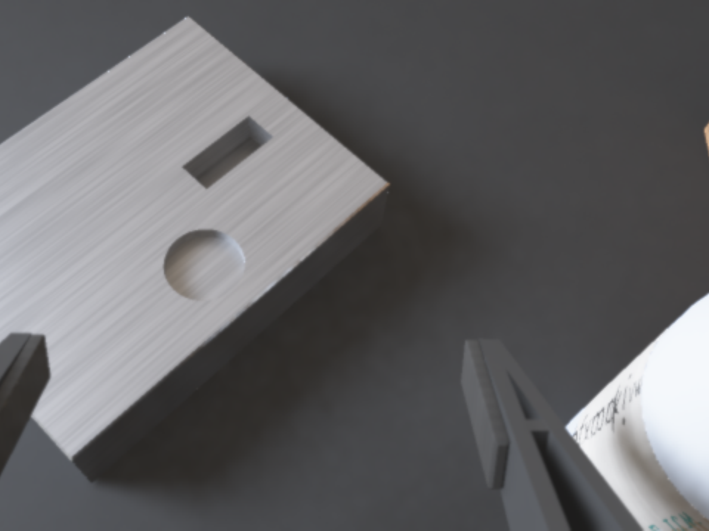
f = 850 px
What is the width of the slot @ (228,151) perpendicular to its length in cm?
0.9
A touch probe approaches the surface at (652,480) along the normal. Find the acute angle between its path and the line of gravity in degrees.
90
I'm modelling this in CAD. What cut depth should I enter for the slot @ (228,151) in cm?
0.9
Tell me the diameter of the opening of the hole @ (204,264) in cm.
1.8
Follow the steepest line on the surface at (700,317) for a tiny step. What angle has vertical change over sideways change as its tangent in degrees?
65
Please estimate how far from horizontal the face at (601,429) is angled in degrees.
90
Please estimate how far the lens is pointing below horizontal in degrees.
63
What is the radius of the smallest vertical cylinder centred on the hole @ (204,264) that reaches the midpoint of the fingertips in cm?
3.7
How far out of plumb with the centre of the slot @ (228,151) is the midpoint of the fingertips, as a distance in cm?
6.6
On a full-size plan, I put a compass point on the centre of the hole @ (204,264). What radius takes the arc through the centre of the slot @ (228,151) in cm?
3.0
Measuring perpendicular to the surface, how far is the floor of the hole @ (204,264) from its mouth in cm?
0.4
